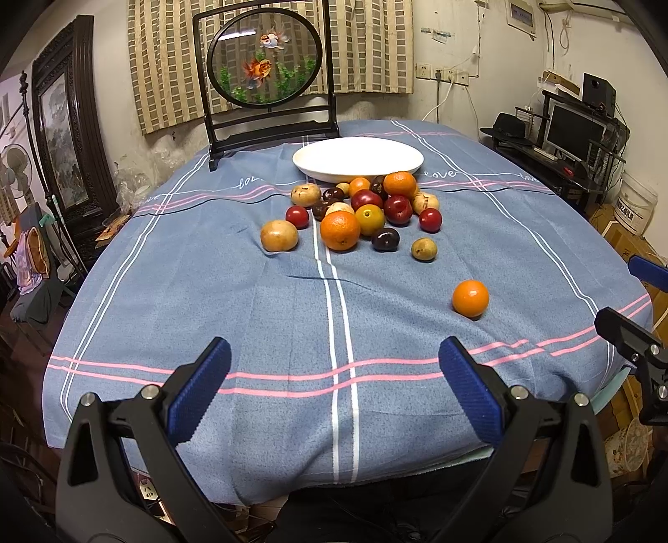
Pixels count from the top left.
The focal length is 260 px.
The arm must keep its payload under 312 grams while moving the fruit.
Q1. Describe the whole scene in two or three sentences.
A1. A bed-like or table-like surface covered with a blue cloth with pink and white stripes fills most of the view, with a group of fruit and an empty white plate on it. Behind it stand a dark frame holding a round painted panel and a patterned curtain, with a computer desk off to the right. Black gripper fingers with blue pads reach in from the bottom of the picture.

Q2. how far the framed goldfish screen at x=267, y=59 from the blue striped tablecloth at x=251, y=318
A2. 25.2 inches

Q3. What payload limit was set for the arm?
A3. 312 grams

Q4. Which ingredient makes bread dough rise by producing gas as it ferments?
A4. Yeast

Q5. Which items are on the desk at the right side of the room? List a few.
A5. A monitor, a speaker and a keyboard

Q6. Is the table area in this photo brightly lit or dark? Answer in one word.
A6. Bright

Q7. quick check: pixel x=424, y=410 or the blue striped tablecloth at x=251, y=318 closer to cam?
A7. pixel x=424, y=410

